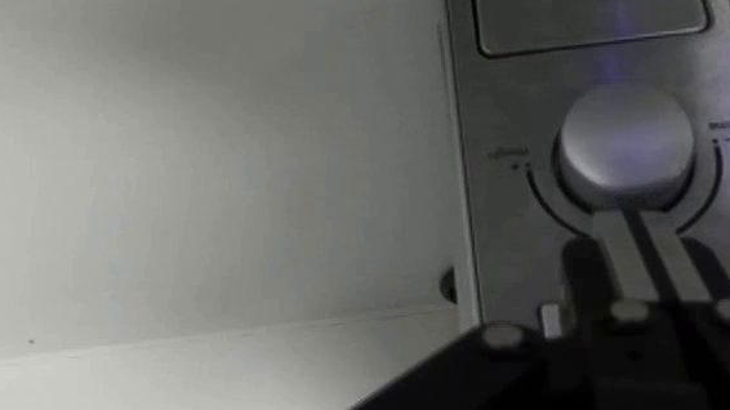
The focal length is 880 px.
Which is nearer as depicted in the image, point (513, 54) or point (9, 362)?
point (513, 54)

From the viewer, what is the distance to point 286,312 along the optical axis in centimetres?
49.8

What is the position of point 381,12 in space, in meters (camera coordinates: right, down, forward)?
(0.006, -0.062, 0.280)

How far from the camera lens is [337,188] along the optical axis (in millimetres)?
379

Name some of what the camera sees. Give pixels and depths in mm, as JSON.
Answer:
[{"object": "control panel", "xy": [613, 71], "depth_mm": 213}]

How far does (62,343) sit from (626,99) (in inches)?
16.31

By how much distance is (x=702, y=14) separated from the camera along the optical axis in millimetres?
217

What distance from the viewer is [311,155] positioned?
0.355 metres

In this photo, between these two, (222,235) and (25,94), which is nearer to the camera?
(25,94)

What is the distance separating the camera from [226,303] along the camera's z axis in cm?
48.3

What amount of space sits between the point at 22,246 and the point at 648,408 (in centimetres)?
36.7

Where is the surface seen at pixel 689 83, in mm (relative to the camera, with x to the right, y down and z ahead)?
(80, -30, 208)

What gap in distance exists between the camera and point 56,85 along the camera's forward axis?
310 mm

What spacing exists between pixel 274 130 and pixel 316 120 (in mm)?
17

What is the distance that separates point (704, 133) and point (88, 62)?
0.654ft

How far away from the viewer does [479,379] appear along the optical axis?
0.112m

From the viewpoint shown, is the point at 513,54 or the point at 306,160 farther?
the point at 306,160

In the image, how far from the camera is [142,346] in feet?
1.742
